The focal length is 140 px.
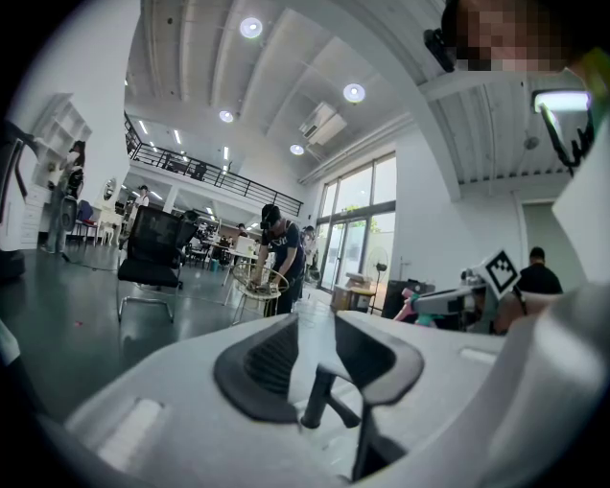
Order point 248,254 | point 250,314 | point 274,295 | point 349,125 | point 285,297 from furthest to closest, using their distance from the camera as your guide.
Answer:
point 349,125
point 248,254
point 250,314
point 285,297
point 274,295

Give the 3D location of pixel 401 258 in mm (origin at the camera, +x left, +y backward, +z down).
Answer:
(-1894, -2519, 289)

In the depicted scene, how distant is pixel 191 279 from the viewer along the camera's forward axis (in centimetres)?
228.8

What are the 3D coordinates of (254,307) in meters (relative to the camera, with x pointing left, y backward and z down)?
(0.757, -2.015, 0.950)

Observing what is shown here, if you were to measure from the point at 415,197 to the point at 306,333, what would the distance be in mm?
3162

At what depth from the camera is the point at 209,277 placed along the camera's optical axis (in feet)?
9.262

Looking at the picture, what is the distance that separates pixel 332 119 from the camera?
339.9cm

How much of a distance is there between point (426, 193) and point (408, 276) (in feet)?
5.584

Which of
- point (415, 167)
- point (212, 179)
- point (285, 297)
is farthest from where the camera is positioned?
point (212, 179)

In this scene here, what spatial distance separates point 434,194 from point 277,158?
19.700 ft

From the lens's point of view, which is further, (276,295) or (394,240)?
(394,240)

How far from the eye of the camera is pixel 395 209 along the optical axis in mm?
3047

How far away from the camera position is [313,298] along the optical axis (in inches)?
131.62

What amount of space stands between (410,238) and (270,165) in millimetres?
5925

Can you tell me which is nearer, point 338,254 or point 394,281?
point 394,281

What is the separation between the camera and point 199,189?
432.5 centimetres

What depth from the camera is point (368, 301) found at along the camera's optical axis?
7.904 ft

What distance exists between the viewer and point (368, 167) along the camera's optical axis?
4115 mm

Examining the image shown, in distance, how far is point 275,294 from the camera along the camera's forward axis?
1.279 meters

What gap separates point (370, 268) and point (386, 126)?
3803 mm

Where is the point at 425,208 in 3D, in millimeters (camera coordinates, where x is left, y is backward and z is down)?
(-2322, -2257, -685)

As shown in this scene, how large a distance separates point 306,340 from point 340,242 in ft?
11.400

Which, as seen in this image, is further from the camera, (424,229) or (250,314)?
(424,229)
